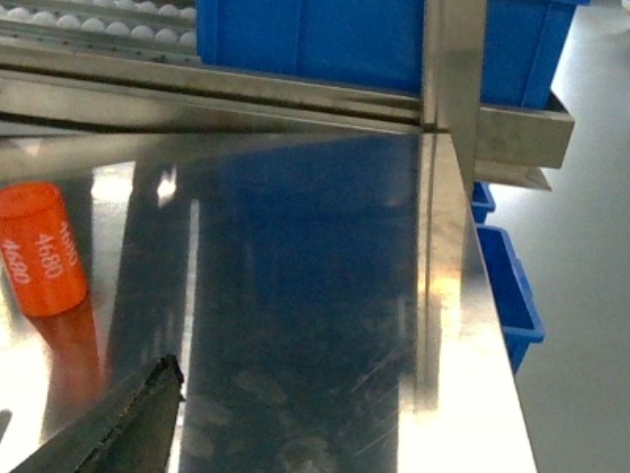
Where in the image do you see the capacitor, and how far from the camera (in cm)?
(38, 251), 43.7 cm

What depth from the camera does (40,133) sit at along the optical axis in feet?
2.625

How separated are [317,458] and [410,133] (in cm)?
48.5

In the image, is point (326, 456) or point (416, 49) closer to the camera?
point (326, 456)

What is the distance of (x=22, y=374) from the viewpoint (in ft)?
1.361

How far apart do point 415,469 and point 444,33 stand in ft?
1.617

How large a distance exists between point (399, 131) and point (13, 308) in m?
0.461

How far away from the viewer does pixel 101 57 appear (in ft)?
2.579

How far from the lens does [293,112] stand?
0.774 metres

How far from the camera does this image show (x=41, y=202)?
43.3 centimetres

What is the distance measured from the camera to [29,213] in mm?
424

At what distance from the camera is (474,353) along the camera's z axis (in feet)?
1.342

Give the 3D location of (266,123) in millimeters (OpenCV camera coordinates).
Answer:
(-57, -136, 765)

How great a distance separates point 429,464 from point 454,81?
480mm

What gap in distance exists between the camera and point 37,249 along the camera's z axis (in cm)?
43.6

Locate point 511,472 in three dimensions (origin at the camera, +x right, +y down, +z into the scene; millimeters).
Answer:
(105, 126, 328)

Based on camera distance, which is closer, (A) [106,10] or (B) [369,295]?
(B) [369,295]

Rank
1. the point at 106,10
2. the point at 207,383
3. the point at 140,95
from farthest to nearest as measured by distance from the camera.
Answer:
the point at 106,10 → the point at 140,95 → the point at 207,383
